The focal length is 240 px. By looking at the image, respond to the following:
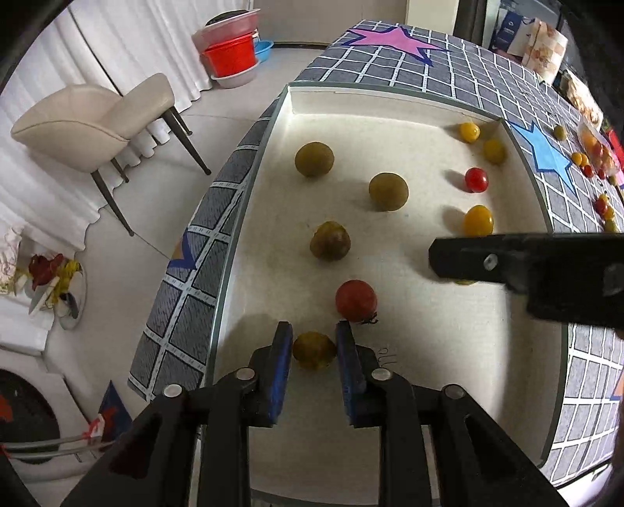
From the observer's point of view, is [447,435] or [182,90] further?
[182,90]

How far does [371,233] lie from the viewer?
14.7 centimetres

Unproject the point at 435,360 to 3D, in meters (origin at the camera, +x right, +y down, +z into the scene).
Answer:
(0.069, 0.054, 0.118)

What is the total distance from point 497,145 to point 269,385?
249 mm

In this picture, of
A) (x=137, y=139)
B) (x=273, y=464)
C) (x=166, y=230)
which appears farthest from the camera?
(x=137, y=139)

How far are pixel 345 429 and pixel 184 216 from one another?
0.96 metres

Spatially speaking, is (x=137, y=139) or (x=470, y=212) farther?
(x=137, y=139)

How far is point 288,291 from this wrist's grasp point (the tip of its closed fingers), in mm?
26

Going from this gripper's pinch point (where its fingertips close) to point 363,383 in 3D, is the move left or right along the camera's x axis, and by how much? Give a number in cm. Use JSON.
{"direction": "right", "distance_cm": 1.7}

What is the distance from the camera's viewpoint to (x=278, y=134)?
0.551 feet

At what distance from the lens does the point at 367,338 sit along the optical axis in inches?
4.98

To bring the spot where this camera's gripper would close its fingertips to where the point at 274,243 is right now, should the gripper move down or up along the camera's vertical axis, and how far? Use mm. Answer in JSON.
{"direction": "up", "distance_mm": 49}

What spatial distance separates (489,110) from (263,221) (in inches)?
12.26

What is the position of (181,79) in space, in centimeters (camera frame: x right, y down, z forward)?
(-81.6, -114.7, 96.8)

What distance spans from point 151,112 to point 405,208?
2.700 feet

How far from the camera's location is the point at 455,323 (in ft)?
0.41

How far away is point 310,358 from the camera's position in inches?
4.34

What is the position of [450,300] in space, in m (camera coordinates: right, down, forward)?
(0.083, 0.021, 0.129)

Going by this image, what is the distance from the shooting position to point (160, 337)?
13.9cm

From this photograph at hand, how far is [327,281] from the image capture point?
0.14 meters

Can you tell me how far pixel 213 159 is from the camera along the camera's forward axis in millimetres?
940

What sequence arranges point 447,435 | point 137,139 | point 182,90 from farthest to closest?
point 182,90 → point 137,139 → point 447,435

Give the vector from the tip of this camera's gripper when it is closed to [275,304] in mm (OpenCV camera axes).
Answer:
(-22, -12, 7)

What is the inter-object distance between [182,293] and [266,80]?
155.1 centimetres

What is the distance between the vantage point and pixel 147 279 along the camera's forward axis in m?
0.78

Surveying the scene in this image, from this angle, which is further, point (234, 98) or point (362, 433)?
point (234, 98)

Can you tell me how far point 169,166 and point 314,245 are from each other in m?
1.21
